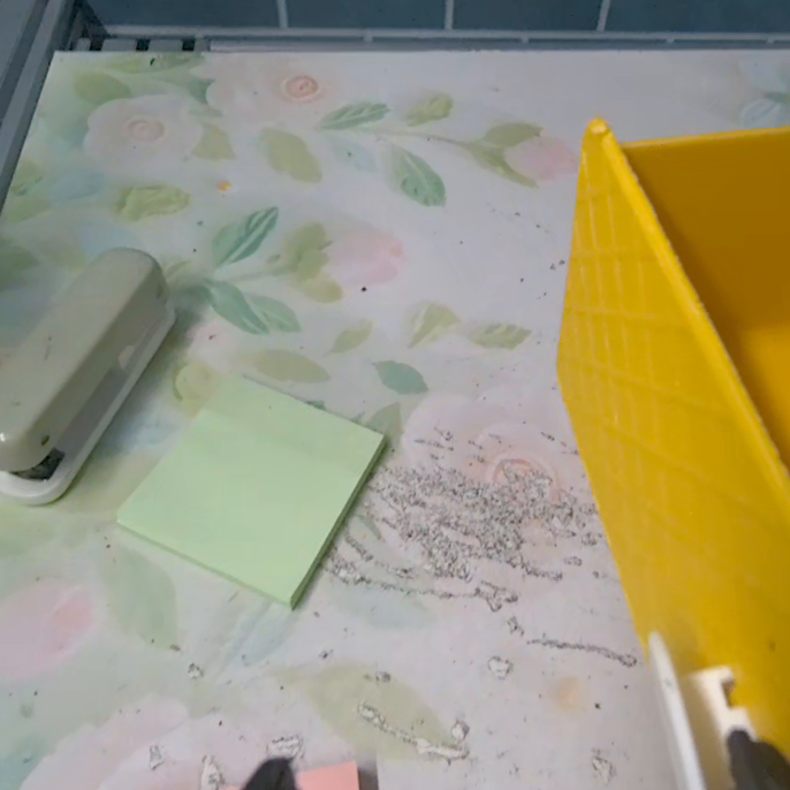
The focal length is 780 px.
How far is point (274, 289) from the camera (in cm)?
39.0
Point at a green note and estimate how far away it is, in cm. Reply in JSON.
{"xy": [244, 501], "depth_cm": 31.0}
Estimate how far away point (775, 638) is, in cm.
10.9
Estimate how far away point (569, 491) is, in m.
0.34
